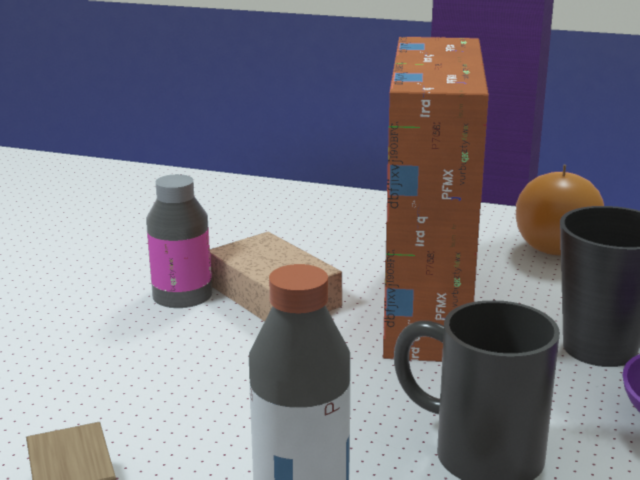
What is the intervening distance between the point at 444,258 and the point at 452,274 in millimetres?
13

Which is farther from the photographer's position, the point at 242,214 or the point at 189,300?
the point at 242,214

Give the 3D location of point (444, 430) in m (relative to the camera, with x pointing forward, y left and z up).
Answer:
(0.583, -0.075, -0.115)

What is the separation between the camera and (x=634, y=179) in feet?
9.294

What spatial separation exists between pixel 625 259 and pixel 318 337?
26.4 centimetres

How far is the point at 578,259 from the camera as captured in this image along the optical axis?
2.190 ft

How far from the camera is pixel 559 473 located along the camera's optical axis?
1.922 feet

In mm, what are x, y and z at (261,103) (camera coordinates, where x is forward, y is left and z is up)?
(3572, 216, 504)

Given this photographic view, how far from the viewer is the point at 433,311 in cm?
68.7

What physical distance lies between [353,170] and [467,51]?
218.7 centimetres

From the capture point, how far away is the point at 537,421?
0.562 metres

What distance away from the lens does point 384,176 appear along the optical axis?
286.4 cm

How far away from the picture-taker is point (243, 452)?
0.606 meters

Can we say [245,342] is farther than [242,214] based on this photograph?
No

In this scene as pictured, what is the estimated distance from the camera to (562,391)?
668 millimetres

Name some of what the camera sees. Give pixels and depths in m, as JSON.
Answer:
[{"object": "mug", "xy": [488, 388], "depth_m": 0.547}, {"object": "bottle", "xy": [178, 245], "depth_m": 0.758}]

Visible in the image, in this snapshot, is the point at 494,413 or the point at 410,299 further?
the point at 410,299

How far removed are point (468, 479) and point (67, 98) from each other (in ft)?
10.853
